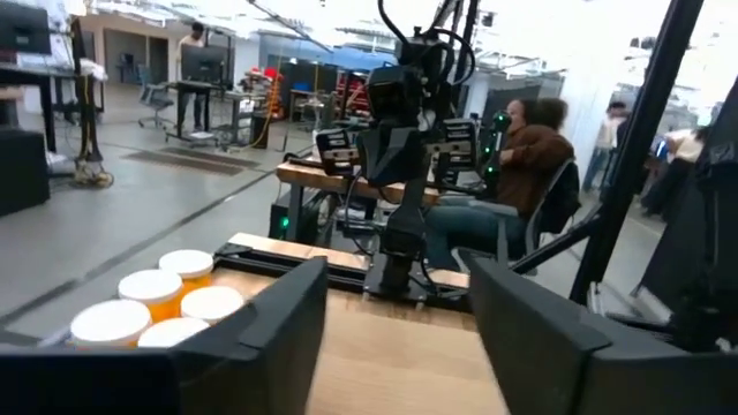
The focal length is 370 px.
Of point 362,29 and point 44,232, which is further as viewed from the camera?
point 362,29

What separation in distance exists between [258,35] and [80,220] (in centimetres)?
352.9

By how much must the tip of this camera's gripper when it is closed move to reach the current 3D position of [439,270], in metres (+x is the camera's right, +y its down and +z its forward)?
(0.149, 0.119, 0.755)

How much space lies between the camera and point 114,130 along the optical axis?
560.2cm

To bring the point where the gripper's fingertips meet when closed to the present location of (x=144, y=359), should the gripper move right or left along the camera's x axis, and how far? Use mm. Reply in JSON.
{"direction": "left", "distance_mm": 31}

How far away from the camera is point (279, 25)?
16.709 feet

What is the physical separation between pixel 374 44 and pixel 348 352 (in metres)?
5.24

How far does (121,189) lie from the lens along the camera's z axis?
3642mm

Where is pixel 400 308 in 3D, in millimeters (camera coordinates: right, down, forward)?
(57, 191, 730)

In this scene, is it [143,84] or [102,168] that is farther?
[143,84]

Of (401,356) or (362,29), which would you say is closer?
(401,356)

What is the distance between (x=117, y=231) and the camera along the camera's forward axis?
9.296 feet

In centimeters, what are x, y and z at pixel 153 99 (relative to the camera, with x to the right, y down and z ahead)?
(-331.6, -169.1, 564.7)

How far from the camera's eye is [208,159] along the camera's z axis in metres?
5.17

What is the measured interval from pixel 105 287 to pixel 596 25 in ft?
17.05

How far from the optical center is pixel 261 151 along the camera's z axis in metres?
5.89

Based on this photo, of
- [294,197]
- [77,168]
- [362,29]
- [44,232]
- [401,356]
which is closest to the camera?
[401,356]

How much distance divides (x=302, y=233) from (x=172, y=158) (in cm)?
378.9

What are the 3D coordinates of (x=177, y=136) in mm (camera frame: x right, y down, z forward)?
(-2969, -1131, 5672)

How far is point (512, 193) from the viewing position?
6.145 ft

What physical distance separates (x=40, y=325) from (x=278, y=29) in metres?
4.51

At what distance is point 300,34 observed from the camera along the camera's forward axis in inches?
197.21

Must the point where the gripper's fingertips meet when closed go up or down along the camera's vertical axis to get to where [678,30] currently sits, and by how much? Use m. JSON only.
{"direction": "up", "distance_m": 0.307}

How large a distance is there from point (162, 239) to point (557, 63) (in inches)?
182.66

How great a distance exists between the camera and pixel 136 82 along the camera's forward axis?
220.19 inches

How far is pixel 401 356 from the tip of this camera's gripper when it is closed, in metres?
0.28

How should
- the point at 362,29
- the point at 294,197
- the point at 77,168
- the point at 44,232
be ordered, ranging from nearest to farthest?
the point at 294,197, the point at 44,232, the point at 77,168, the point at 362,29
